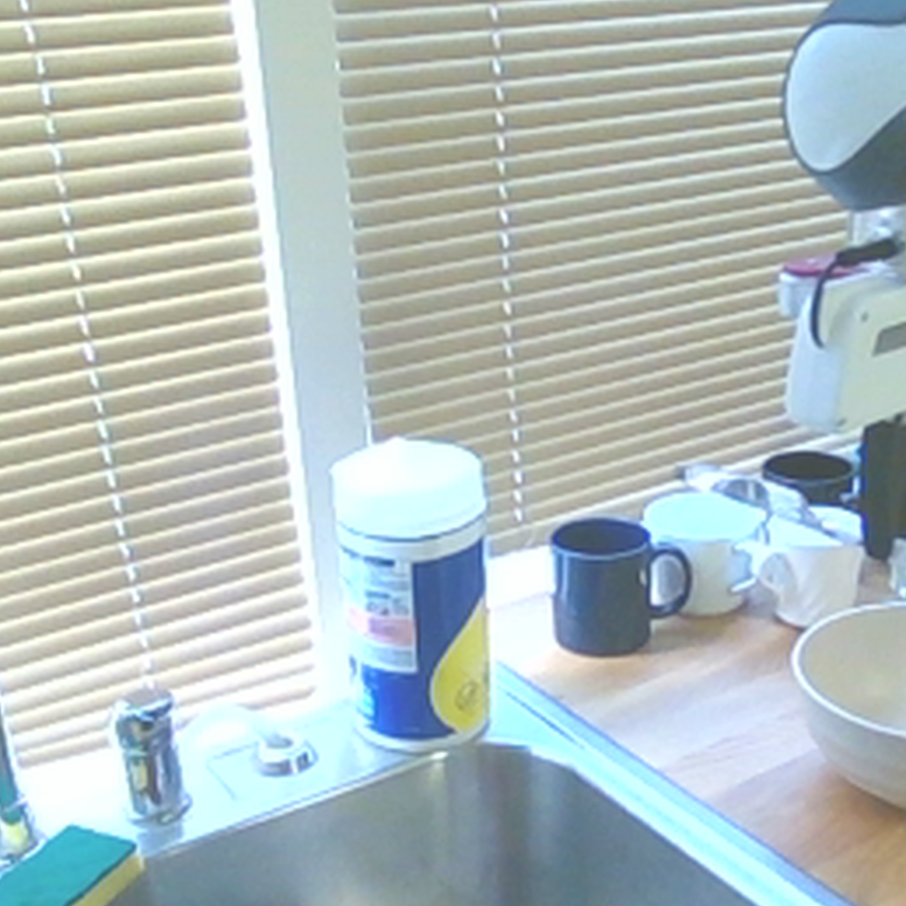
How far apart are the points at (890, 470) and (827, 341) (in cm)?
11.9
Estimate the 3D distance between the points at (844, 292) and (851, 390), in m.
0.05
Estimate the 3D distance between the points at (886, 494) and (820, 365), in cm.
12.5
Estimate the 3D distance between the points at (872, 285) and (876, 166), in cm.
13.2
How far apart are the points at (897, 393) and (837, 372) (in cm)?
6.1
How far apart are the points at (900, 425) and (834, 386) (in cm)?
8.6
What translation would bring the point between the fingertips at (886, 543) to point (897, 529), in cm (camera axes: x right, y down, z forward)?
0.1, -0.8, -1.8
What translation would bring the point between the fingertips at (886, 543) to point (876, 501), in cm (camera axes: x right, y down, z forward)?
-1.3, -2.5, -2.1
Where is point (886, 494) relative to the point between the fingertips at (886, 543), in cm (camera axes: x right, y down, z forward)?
-0.9, -2.9, -2.9
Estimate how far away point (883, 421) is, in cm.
78.2
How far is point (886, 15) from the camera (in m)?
0.58
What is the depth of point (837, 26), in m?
0.60
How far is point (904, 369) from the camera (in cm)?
75.9
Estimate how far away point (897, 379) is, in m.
0.76
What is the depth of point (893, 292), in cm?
73.2
